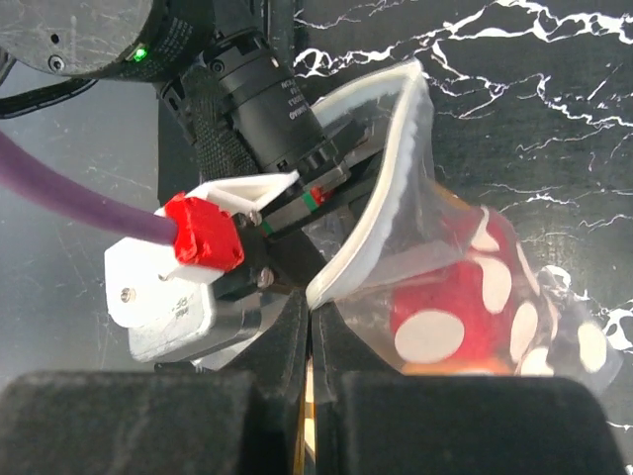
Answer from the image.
I'm wondering how far pixel 627,251 is from pixel 447,82. (Unit: cm)
Answer: Around 18.1 cm.
What's the z-distance of pixel 351,348 from the camera? (Unit: cm)
Answer: Around 9.3 cm.
Next: pixel 124,119 or pixel 444,59, which is closer to the camera?
Answer: Pixel 444,59.
